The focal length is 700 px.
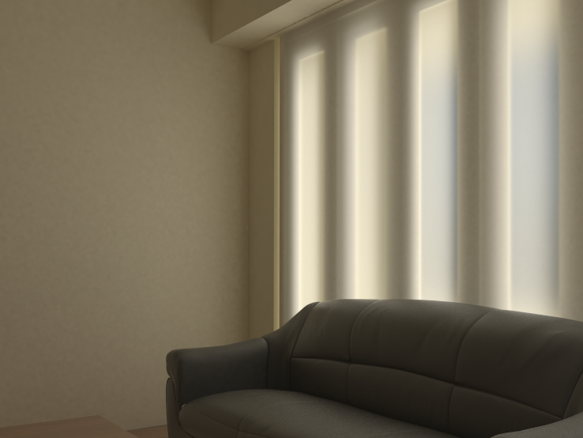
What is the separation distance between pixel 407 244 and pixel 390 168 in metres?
0.43

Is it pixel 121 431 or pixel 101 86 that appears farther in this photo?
pixel 101 86

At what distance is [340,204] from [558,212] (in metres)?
1.49

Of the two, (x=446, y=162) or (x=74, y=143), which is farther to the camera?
(x=74, y=143)

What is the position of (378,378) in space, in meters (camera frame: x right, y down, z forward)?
(0.39, 0.71, 3.11)

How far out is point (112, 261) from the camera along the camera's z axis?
450 cm

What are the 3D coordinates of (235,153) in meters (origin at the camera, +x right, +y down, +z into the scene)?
(-0.40, -0.46, 5.02)

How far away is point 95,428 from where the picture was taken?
8.57ft

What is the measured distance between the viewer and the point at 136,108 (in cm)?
463

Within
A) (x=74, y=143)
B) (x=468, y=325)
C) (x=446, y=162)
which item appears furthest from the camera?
(x=74, y=143)

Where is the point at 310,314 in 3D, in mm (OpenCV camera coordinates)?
(105, 516, 3775)

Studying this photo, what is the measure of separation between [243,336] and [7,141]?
202cm

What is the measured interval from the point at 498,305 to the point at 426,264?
1.61 feet

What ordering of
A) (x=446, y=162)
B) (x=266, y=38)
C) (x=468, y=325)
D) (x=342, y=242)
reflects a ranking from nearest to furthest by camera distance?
(x=468, y=325) → (x=446, y=162) → (x=342, y=242) → (x=266, y=38)

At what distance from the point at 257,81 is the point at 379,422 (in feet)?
9.59

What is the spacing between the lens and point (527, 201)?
9.85 feet

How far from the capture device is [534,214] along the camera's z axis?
297cm

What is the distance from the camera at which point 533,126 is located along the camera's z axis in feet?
9.81

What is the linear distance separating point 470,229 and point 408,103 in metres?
0.79

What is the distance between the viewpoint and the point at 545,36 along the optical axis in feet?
9.71

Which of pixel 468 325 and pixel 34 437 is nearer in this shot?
pixel 34 437

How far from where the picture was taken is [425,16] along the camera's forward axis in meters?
3.57

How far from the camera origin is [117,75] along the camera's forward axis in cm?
457
